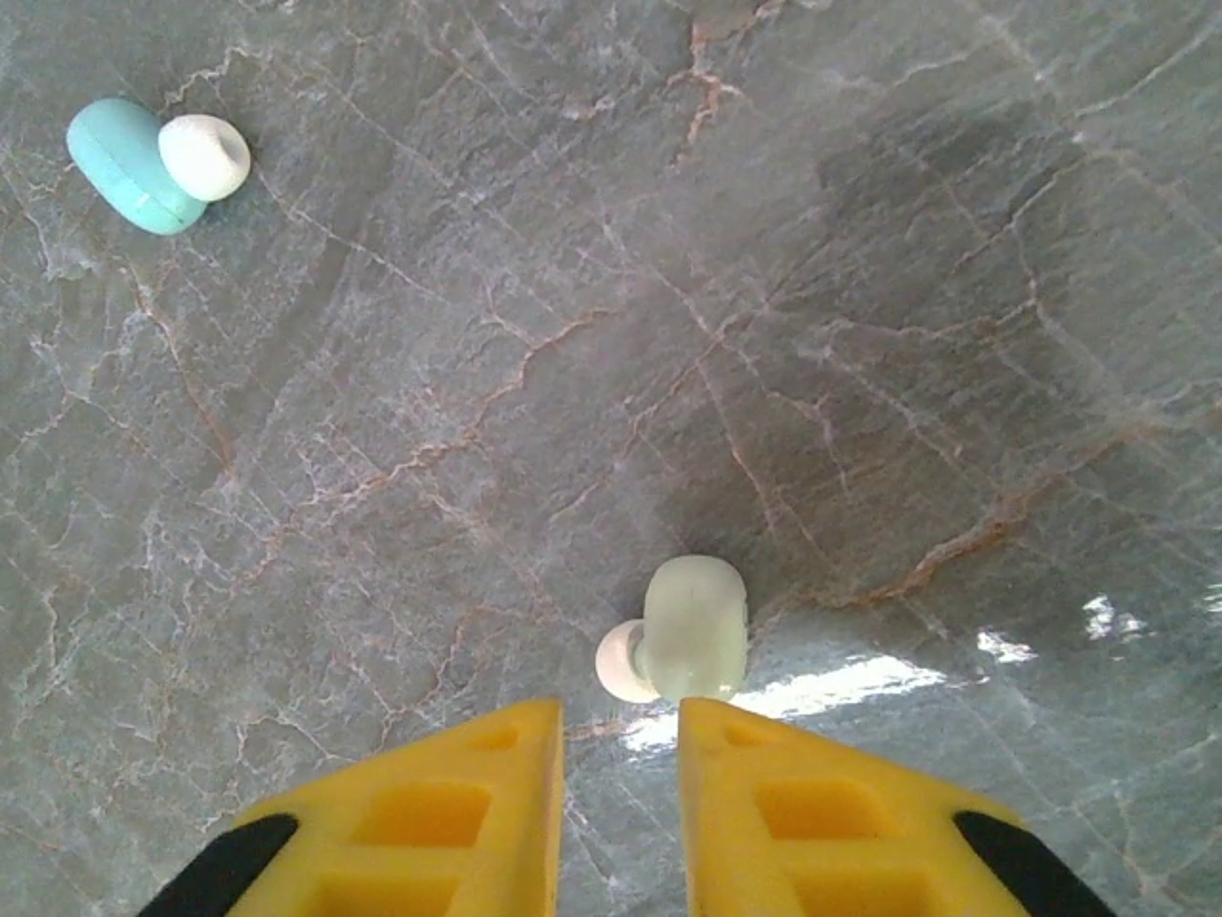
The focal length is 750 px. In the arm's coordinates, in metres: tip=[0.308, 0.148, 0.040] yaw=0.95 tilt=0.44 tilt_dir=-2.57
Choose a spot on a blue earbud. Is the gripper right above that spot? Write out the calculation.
Blue earbud: at (157, 161)
Spot straight below the gripper: (655, 681)
Error right in the image ≈ -0.080 m
Error up in the image ≈ 0.071 m
Image right, in the arm's axes = (cos(yaw), sin(yaw)) = (cos(0.95), sin(0.95)) = (0.582, 0.813)
Image up, in the arm's axes = (-sin(yaw), cos(yaw)) = (-0.813, 0.582)
Move = error right × image right + error up × image up = -0.080 × (0.582, 0.813) + 0.071 × (-0.813, 0.582) = (-0.104, -0.024) m
Target = tip + move = (0.308, 0.148) + (-0.104, -0.024) = (0.204, 0.124) m
Distance to move = √((-0.104)² + (-0.024)²) = 0.107 m
Lined up (within 0.02 m)? 0.107 ≥ 0.02, so no
